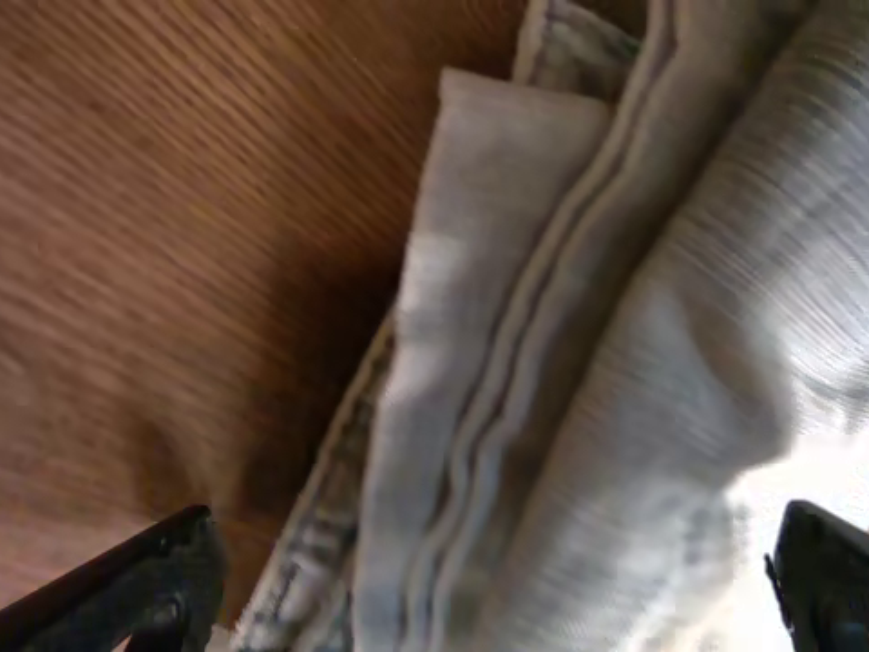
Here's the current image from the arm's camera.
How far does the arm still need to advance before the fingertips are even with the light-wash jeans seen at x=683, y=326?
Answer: 0.5 cm ahead.
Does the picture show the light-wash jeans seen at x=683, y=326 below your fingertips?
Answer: No.
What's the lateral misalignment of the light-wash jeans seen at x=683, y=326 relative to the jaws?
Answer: For the light-wash jeans seen at x=683, y=326: 2.6 cm right.
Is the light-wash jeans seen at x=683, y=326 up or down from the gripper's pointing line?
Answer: For pointing at the light-wash jeans seen at x=683, y=326, the required vertical shift in the gripper's frame is up.
